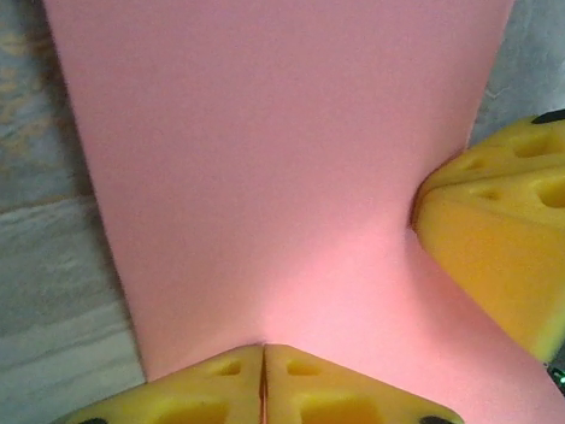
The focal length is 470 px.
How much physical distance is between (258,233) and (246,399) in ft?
0.08

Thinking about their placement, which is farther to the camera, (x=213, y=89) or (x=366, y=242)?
(x=366, y=242)

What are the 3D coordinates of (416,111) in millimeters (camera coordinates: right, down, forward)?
(28, -21, 101)

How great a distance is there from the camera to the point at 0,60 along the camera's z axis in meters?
0.04

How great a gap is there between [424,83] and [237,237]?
5.4 cm

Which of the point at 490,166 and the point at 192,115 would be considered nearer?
the point at 192,115

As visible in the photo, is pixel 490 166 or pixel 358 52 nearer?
pixel 358 52

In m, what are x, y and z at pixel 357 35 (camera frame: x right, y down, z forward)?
(0.012, -0.029, 0.078)

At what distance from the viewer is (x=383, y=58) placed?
0.09 m

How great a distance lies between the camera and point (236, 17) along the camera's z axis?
0.06 metres

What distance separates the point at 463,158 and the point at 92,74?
95 mm

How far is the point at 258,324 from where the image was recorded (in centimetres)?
8.9

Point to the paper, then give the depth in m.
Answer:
[278, 121], 0.072 m

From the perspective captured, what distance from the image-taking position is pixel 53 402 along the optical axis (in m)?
0.06

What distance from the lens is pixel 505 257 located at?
0.10m

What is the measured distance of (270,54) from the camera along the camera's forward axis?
66mm

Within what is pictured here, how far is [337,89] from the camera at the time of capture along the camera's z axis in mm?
80
